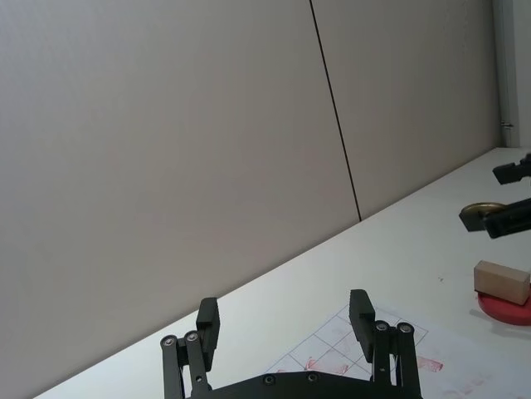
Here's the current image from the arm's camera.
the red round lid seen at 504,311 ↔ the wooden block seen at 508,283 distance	27 millimetres.
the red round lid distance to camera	323 millimetres.
